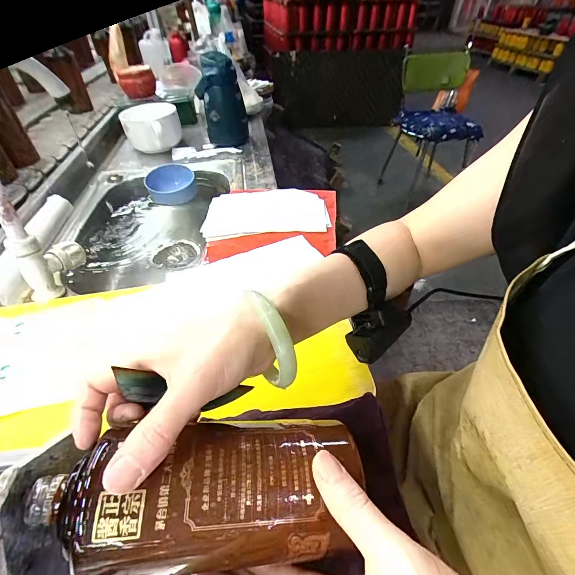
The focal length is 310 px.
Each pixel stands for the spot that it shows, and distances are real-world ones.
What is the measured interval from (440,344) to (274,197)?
2.719 ft

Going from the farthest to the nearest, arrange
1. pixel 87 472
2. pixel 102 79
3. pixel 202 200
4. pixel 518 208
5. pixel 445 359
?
pixel 102 79
pixel 445 359
pixel 202 200
pixel 518 208
pixel 87 472

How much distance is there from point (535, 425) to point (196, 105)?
44.18 inches

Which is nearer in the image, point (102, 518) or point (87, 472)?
point (102, 518)

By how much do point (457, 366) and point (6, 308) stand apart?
1158 millimetres

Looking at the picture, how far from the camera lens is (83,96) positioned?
1005mm

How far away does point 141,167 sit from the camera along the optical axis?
79.4 cm

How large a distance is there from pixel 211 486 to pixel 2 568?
0.371 ft

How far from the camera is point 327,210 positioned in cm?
59.1

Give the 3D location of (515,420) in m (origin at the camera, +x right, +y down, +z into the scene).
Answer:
(0.128, 0.075, 0.174)

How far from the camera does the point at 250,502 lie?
0.171 metres

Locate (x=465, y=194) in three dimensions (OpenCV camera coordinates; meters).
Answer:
(0.166, -0.087, 0.291)

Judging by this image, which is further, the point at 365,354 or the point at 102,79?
the point at 102,79

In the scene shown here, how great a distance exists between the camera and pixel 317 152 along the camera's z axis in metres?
2.510

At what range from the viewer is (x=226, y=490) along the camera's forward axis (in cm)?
17.2

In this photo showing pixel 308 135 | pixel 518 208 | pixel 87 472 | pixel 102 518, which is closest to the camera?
pixel 102 518

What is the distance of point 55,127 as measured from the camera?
100.1 cm

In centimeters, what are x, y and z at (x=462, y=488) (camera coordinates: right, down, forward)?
(16.9, 19.4, 30.1)

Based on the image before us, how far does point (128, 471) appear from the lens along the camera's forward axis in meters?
0.156

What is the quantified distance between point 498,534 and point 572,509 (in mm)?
167

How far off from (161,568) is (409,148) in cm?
293.9

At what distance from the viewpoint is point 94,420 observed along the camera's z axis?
0.198 meters

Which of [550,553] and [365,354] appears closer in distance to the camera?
[550,553]
